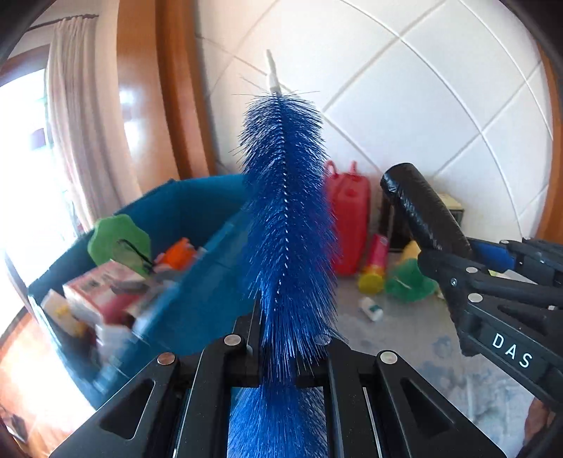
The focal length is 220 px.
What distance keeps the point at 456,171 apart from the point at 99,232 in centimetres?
104.9

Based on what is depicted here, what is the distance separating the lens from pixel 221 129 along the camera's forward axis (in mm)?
757

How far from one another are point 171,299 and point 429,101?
2.675ft

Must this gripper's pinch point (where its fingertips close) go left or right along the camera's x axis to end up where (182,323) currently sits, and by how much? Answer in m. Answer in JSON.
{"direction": "left", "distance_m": 0.081}

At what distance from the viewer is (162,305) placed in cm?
16.0

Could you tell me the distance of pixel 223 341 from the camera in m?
0.073

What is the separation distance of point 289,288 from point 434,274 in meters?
0.105

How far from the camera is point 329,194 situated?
1.623 ft

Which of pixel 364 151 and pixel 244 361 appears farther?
pixel 364 151

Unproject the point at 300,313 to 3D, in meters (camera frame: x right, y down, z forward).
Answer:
(0.008, 0.027, 0.076)

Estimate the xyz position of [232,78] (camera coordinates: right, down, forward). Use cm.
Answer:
(-16.5, -59.6, 62.8)

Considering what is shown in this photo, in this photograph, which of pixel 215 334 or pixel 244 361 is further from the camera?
pixel 215 334

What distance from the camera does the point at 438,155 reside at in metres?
0.540

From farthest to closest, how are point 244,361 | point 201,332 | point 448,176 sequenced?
point 448,176 → point 201,332 → point 244,361

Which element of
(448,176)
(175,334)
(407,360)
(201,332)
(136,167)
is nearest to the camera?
(175,334)

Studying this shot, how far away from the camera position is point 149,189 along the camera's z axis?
0.846m

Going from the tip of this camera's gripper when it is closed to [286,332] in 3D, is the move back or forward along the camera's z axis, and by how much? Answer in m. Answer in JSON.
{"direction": "back", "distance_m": 0.056}

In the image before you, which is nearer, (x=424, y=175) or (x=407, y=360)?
(x=407, y=360)

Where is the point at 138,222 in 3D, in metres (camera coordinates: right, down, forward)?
(-0.369, -0.047, 0.490)

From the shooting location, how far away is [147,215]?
1.718ft

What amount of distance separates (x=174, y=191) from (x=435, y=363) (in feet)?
2.724

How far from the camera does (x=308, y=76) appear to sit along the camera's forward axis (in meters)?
0.559

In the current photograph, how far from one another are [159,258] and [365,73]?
82.6 cm

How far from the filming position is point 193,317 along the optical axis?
0.176 m

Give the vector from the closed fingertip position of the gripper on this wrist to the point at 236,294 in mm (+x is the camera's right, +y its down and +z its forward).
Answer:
(-47, 28, 115)

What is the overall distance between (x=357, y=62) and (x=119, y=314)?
0.839m

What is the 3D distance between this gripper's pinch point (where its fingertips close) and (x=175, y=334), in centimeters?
9.7
